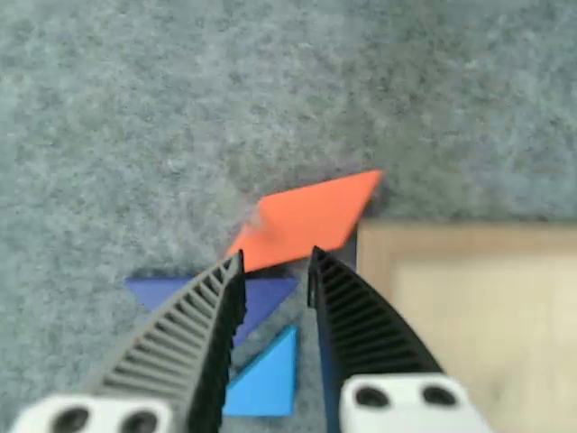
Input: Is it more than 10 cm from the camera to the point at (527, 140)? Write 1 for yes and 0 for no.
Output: 1
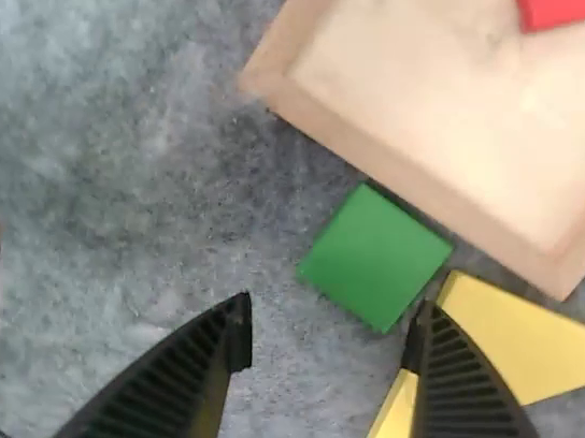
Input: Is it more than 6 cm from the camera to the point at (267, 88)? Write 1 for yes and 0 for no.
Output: 1
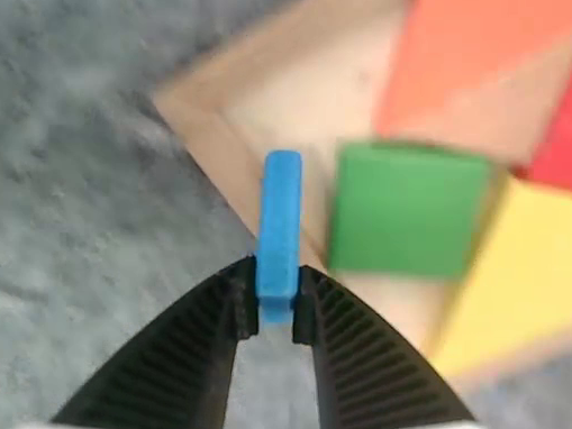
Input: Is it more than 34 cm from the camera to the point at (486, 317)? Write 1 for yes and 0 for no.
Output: 0
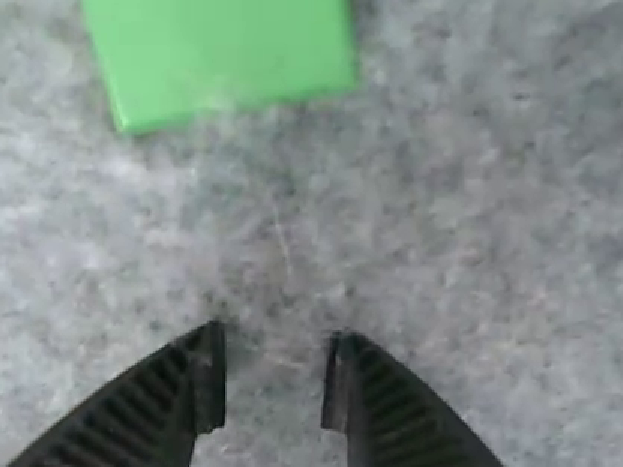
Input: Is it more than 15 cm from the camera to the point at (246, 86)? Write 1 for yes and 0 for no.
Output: 0
